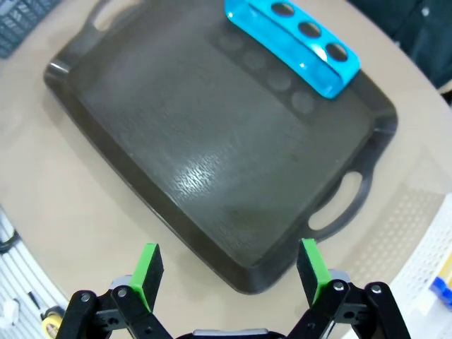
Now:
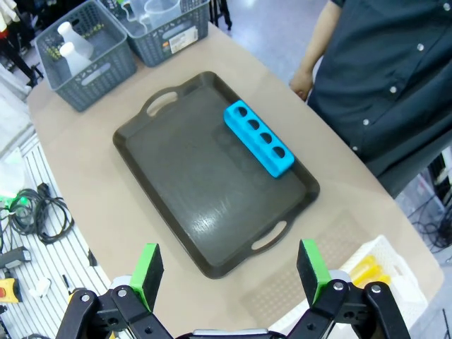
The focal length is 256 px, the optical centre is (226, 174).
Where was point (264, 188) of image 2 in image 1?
[313, 119]
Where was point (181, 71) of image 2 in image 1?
out of view
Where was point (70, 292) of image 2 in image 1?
[44, 315]
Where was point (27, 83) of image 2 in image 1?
out of view
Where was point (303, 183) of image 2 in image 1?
[369, 107]
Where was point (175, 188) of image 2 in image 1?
[156, 137]
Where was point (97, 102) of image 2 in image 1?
[27, 38]
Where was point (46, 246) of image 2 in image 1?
[2, 256]
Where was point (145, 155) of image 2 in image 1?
[98, 91]
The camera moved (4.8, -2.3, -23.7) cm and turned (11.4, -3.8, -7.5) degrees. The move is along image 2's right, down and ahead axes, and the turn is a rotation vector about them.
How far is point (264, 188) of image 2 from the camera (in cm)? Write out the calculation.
In image 1: (313, 119)
Lens distortion: too large to triangulate
Estimated depth ~ 52.0 cm
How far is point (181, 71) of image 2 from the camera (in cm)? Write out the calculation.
In image 1: out of view, so can't triangulate
Estimated depth ~ 62.1 cm
